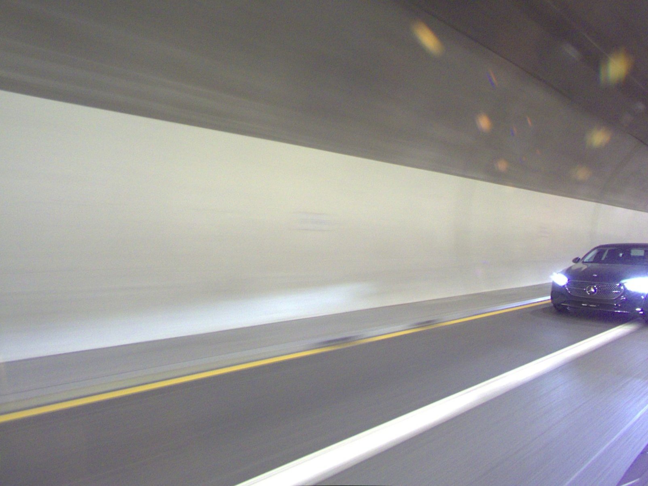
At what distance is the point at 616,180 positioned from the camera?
16.5 m

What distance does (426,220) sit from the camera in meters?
9.69

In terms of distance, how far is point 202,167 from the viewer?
6.27 metres

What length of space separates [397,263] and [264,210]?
11.3 feet

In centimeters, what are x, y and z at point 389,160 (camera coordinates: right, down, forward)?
(140, -170, 851)

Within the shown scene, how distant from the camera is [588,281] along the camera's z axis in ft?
24.9

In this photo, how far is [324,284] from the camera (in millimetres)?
7584

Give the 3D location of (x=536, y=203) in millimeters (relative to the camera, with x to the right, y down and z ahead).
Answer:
(7101, -1279, 13057)

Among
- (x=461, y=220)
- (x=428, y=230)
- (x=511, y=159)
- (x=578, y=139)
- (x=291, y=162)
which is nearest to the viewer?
(x=291, y=162)

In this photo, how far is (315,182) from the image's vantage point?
759 centimetres

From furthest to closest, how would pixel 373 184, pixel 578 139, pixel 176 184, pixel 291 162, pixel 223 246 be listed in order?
pixel 578 139
pixel 373 184
pixel 291 162
pixel 223 246
pixel 176 184

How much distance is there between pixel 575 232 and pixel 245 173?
14.0m

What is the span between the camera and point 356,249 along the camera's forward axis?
8221 millimetres

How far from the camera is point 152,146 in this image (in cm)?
579

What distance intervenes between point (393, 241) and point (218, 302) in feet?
13.9

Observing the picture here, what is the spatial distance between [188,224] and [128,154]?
124 cm

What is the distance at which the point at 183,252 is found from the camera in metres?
6.13

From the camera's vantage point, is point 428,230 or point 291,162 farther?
point 428,230

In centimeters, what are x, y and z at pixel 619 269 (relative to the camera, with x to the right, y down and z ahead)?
(561, 49, 736)

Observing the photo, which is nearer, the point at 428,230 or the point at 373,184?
the point at 373,184

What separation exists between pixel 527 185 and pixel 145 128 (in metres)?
11.2

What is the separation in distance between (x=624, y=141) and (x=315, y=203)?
13.5 meters

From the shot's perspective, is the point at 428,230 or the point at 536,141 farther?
the point at 536,141
